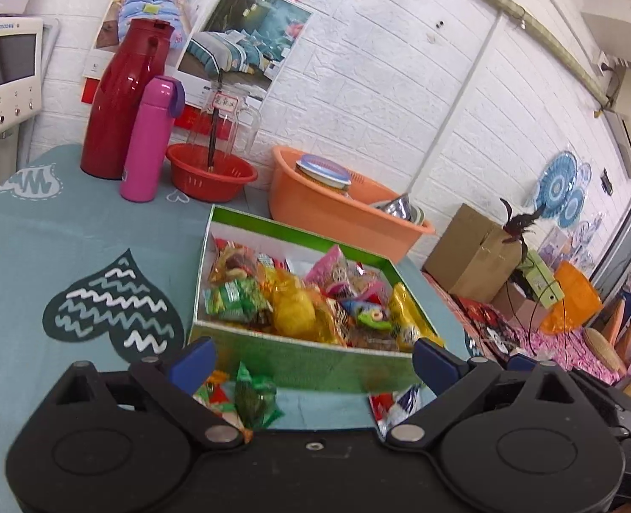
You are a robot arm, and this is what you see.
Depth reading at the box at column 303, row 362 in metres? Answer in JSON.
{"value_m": 0.248}
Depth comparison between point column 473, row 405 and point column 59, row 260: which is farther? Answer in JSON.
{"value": "point column 59, row 260"}
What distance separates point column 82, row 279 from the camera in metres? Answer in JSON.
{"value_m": 0.255}
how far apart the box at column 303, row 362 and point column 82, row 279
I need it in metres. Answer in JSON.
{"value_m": 0.236}
